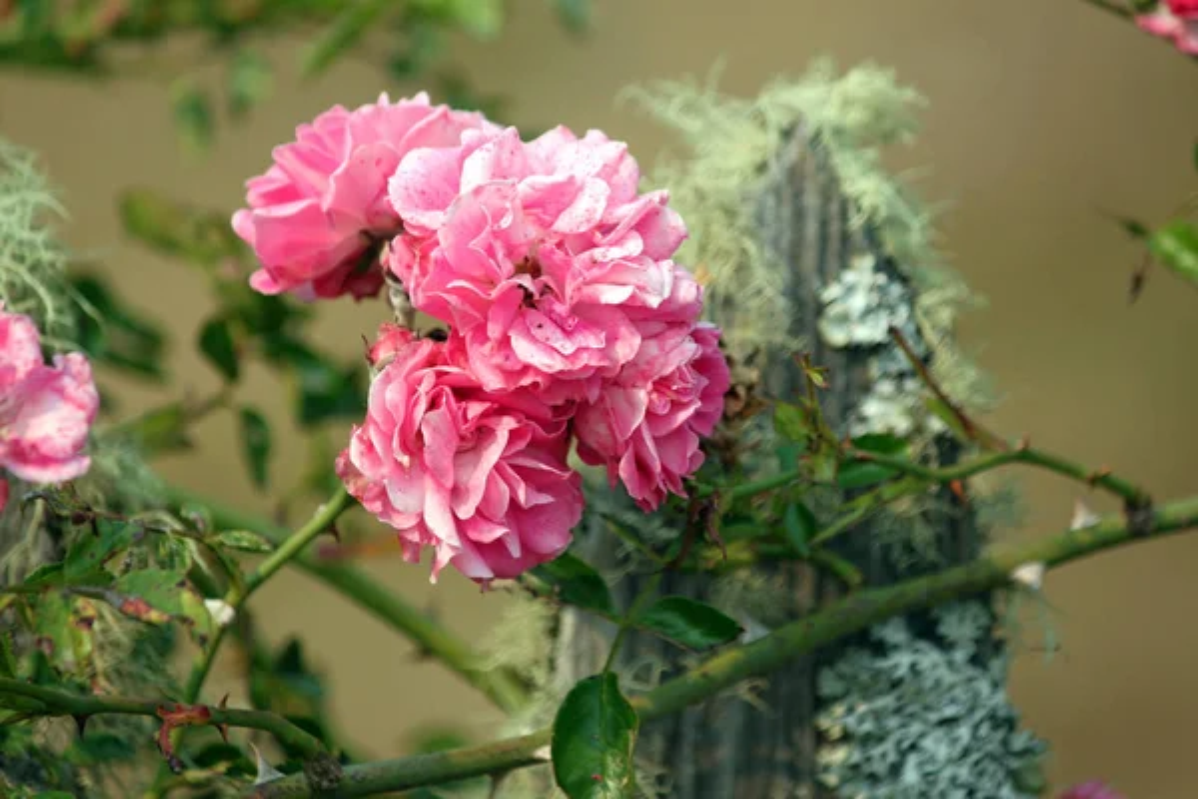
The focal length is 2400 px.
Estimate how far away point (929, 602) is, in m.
0.578
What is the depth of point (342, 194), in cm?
51.2
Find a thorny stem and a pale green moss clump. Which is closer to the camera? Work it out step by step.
Thorny stem: at (380, 606), depth ≈ 68.8 cm
Pale green moss clump: at (857, 170), depth ≈ 61.0 cm
Compare the depths: 61.0 < 68.8
Closer: pale green moss clump
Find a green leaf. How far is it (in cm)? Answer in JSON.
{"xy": [180, 228], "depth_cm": 75.0}
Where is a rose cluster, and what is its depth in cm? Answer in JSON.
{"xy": [506, 318], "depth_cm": 48.0}
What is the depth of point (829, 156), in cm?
61.1
